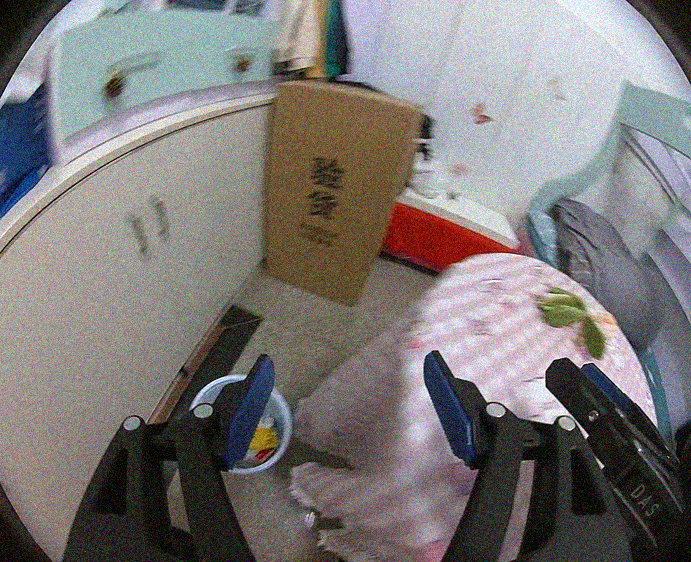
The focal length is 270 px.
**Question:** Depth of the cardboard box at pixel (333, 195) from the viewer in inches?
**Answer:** Around 32.7 inches.

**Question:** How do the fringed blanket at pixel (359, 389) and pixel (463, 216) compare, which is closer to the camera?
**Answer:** The fringed blanket at pixel (359, 389), I think.

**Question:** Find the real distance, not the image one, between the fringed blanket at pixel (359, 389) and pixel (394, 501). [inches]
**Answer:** Around 6.4 inches.

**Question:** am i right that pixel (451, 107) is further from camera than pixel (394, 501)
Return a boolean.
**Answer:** true

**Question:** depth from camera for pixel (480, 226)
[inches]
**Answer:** Pixel (480, 226) sits about 45.2 inches away.

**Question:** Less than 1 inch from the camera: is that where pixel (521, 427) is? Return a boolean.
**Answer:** false

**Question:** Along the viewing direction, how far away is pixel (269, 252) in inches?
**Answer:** Approximately 42.7 inches.

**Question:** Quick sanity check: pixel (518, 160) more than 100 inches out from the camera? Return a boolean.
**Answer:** false

